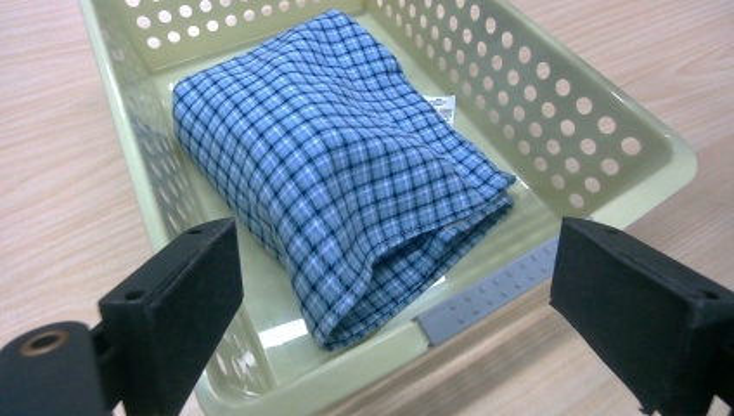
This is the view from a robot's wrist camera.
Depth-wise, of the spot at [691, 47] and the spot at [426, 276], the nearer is the spot at [426, 276].
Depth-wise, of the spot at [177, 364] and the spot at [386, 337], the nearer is the spot at [177, 364].
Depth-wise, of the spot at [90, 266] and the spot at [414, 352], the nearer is the spot at [414, 352].
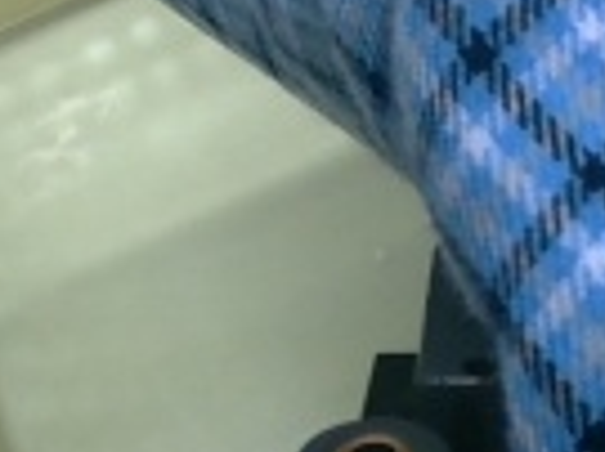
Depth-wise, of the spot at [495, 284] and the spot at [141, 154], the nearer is the spot at [495, 284].
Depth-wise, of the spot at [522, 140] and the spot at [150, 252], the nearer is the spot at [522, 140].
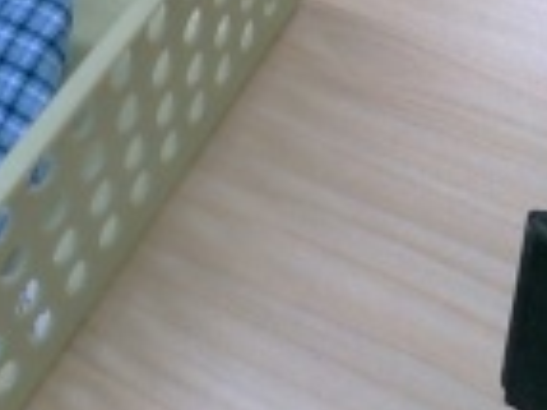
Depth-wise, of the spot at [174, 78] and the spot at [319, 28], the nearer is the spot at [174, 78].
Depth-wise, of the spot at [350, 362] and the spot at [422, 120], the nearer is the spot at [350, 362].
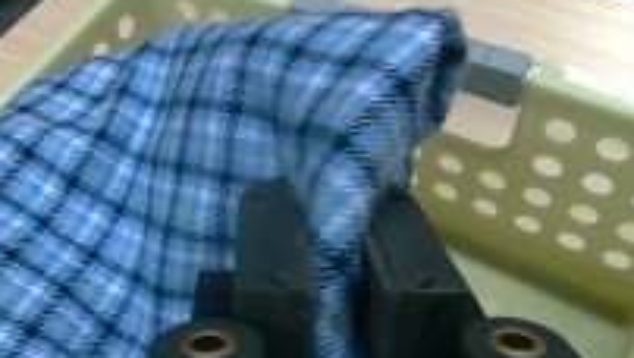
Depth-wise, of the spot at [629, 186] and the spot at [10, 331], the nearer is the spot at [10, 331].
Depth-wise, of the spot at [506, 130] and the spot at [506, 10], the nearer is the spot at [506, 130].
